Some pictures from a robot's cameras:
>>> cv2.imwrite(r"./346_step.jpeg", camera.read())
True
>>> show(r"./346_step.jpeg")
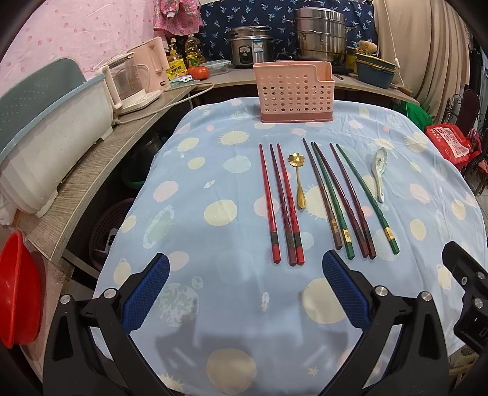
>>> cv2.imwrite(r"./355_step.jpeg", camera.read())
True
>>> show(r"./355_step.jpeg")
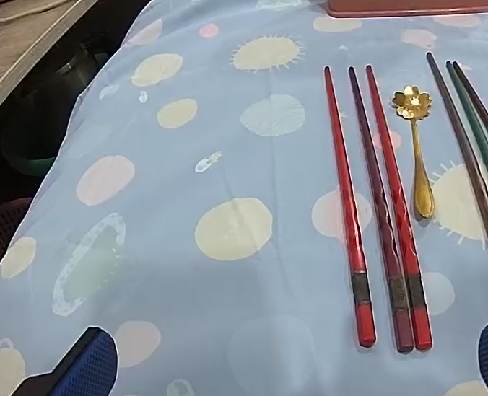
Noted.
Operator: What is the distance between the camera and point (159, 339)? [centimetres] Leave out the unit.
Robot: 22.1
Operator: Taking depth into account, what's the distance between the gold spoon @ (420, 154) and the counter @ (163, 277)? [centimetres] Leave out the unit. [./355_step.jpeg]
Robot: 17.8
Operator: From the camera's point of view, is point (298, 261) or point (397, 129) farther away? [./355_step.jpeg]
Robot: point (397, 129)
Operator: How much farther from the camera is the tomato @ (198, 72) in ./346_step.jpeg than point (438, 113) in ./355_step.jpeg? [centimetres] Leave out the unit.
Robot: 44.8
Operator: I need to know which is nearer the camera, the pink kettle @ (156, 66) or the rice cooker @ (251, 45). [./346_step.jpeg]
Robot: pink kettle
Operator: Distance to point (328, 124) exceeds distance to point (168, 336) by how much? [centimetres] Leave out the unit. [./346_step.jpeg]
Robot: 24.8
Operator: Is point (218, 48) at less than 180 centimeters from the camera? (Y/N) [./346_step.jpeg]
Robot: Y
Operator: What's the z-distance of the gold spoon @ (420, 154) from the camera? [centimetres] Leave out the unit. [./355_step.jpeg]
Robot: 27.3
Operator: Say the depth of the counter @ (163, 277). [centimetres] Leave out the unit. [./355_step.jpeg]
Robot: 25.0
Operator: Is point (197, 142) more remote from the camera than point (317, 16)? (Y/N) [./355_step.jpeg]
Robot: N
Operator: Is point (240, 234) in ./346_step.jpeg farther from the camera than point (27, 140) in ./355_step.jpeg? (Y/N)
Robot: N
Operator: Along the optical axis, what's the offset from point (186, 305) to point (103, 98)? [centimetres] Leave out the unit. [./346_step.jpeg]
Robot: 16.8
